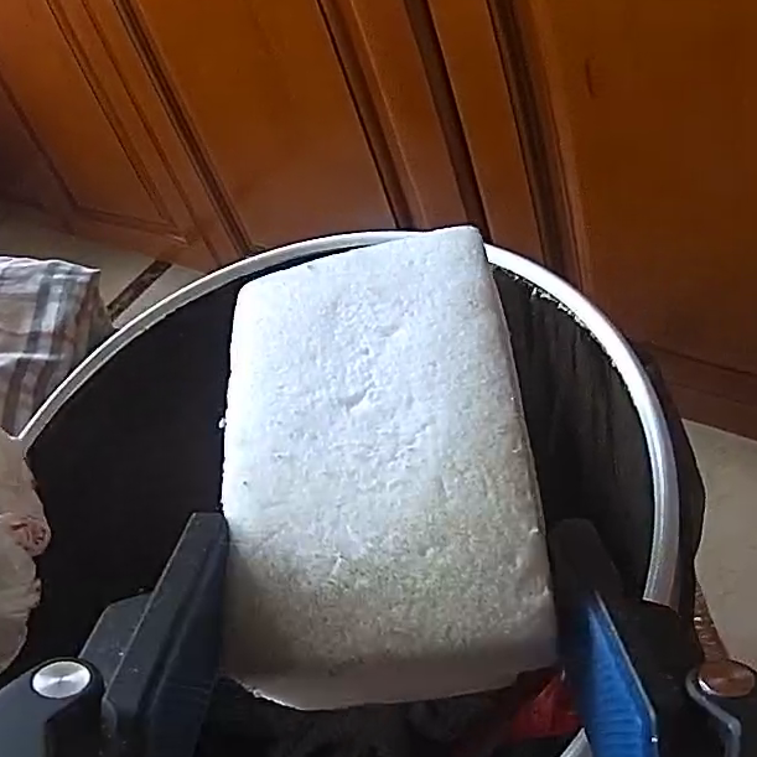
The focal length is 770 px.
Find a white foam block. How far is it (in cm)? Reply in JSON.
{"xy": [378, 466], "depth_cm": 11.4}
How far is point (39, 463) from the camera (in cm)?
22.8
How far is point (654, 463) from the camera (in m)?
0.150
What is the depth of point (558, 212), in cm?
61.3
